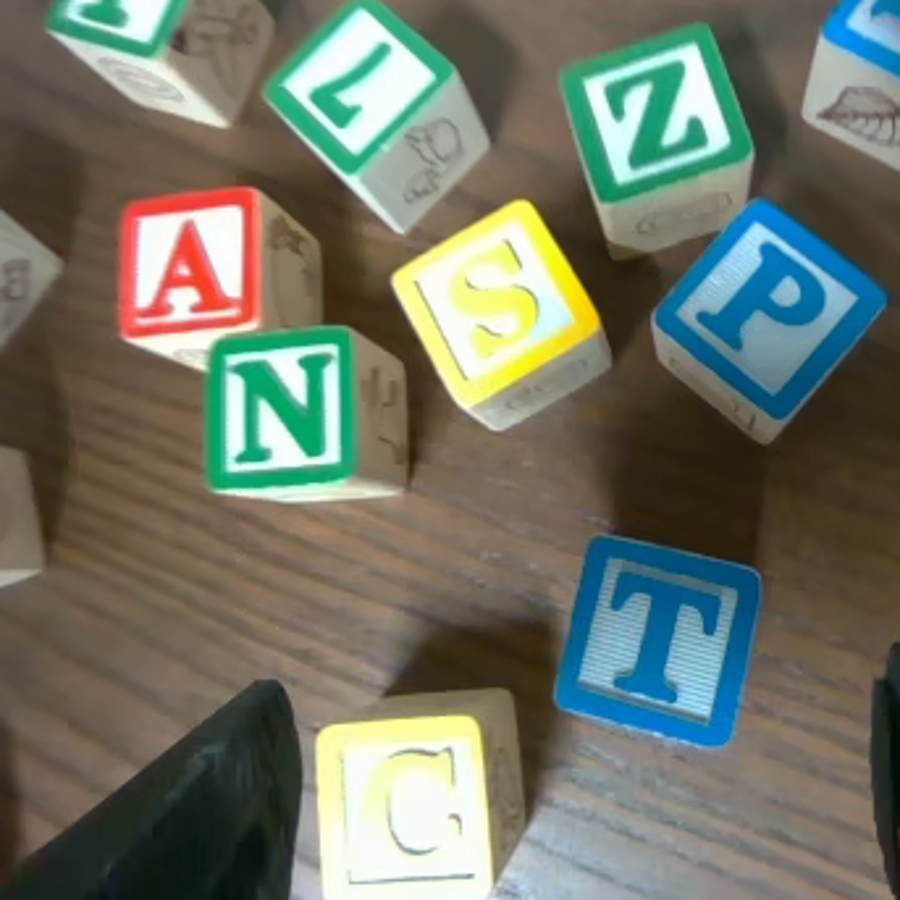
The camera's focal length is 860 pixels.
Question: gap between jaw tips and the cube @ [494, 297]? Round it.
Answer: 8 centimetres

